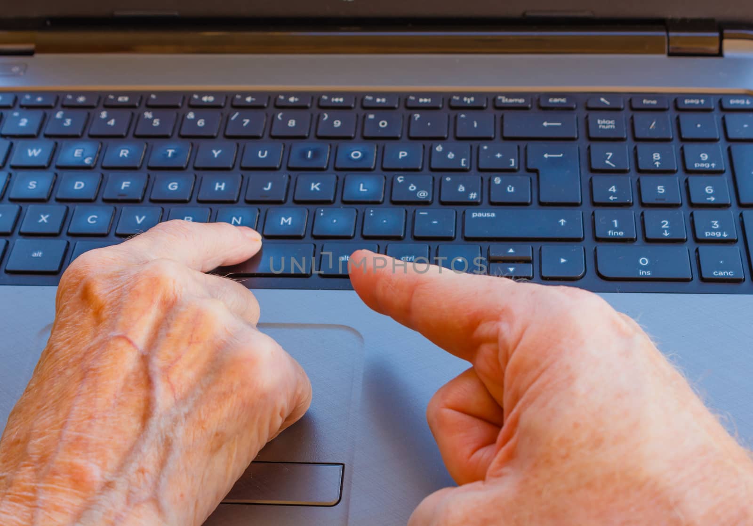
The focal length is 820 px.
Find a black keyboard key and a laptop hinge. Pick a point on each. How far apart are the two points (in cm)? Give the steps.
Black keyboard key: pixel (523, 224), depth ≈ 31.1 cm
Laptop hinge: pixel (693, 37), depth ≈ 34.7 cm
Offset across the image ≈ 11.2 cm
Depth offset = 34.7 − 31.1 = 3.6 cm
Total distance = √(offset across the image² + depth offset²) = √(11.2² + 3.6²) = 11.8 cm
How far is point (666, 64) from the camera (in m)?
0.35
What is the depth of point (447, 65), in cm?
35.5
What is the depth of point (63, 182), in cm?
33.2
